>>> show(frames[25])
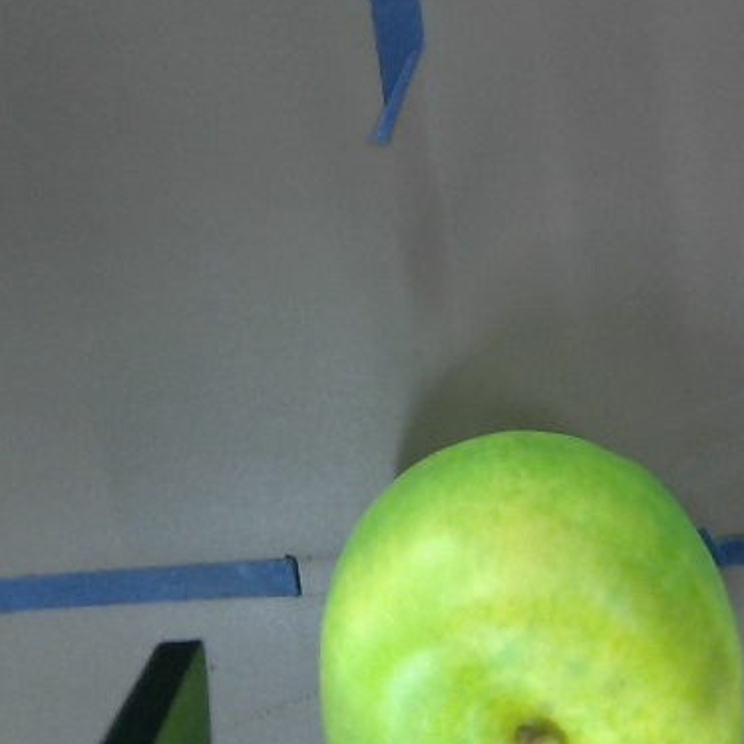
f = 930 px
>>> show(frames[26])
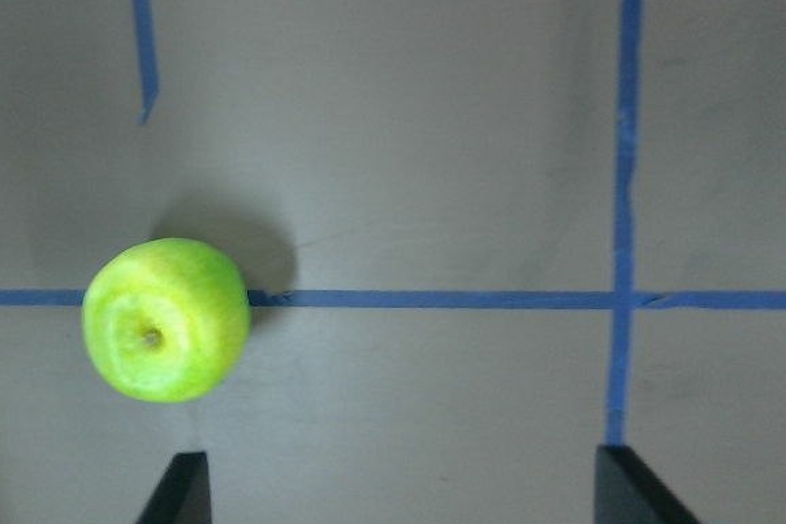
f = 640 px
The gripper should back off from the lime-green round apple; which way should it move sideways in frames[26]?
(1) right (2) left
1
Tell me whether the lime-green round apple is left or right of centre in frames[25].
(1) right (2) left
1
